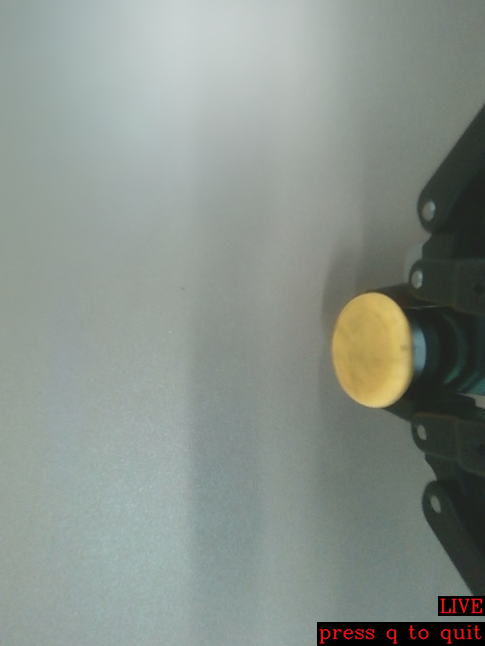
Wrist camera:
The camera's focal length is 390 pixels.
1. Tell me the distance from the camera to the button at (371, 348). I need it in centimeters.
That's 13.3 cm.
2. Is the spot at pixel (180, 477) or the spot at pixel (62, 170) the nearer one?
The spot at pixel (62, 170), I think.
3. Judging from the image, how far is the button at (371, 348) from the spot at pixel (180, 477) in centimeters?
approx 9.8 cm
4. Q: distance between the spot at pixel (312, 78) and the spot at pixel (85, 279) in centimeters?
Straight line: 12.0 cm.
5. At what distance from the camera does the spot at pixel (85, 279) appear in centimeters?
15.2 cm from the camera.
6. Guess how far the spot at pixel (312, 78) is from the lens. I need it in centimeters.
Around 15.5 cm.
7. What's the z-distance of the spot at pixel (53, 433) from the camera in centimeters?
15.7 cm or so.
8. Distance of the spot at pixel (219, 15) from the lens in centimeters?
About 14.7 cm.
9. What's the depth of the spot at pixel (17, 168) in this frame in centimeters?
About 14.3 cm.
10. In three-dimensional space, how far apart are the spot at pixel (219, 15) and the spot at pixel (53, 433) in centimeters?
Best guess: 17.5 cm.
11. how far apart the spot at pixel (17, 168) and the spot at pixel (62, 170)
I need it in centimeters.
~1.6 cm
